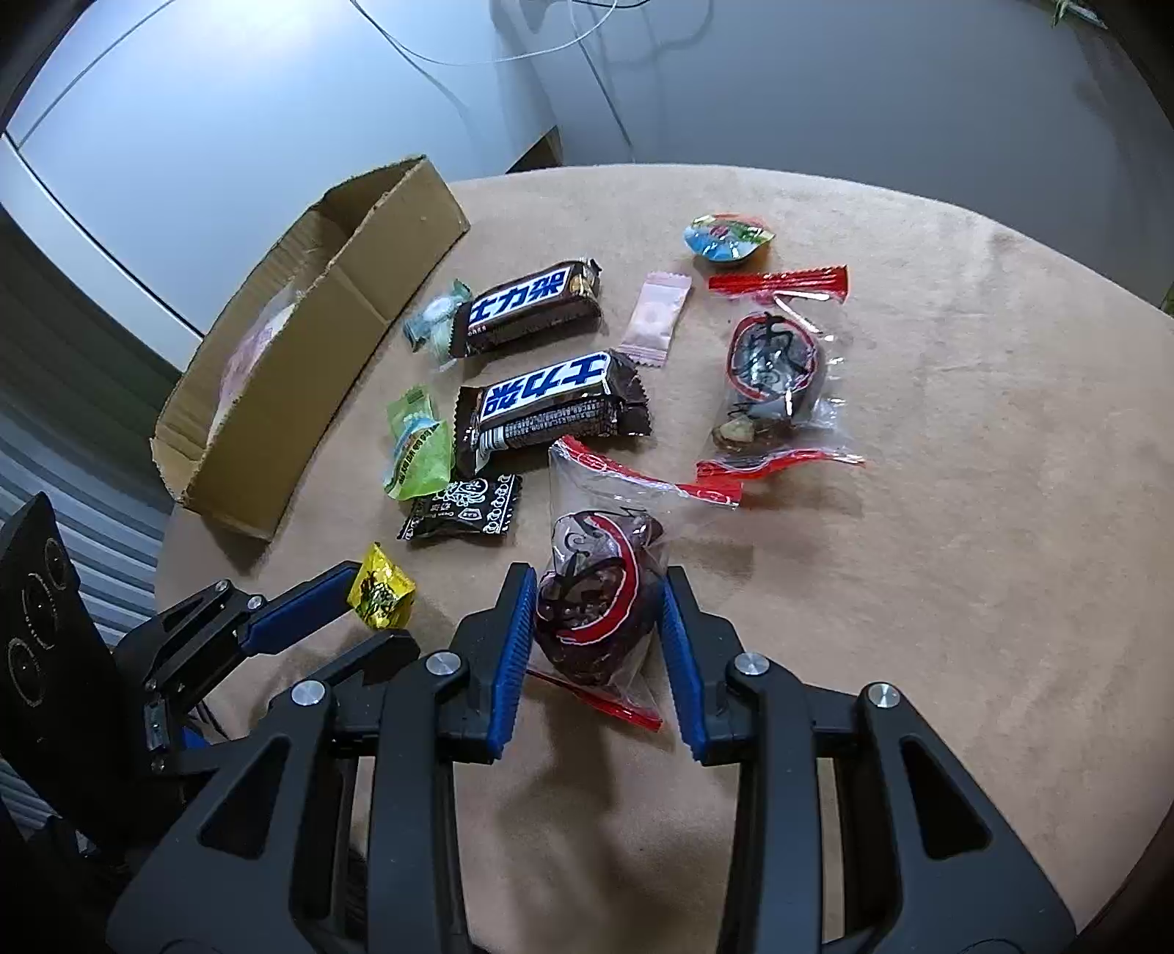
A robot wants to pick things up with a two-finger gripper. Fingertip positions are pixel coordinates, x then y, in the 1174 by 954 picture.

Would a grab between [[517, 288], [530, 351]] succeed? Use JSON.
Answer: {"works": true}

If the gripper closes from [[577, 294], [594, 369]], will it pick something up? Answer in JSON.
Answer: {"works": false, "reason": "finger_hits_object"}

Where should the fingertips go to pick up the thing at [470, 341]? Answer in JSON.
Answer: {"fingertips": [[493, 382], [496, 283]]}

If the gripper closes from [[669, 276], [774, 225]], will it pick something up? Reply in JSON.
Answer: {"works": true}

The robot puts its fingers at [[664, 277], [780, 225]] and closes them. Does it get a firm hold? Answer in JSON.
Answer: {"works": true}

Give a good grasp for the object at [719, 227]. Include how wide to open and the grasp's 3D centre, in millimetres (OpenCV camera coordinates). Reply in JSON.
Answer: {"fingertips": [[664, 255], [795, 249]], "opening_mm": 63, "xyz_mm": [66, -100, 188]}

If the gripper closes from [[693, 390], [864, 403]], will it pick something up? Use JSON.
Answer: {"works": true}

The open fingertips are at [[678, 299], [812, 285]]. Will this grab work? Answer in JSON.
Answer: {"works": false, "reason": "slips"}

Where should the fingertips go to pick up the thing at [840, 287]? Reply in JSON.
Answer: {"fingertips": [[700, 390], [853, 393]]}

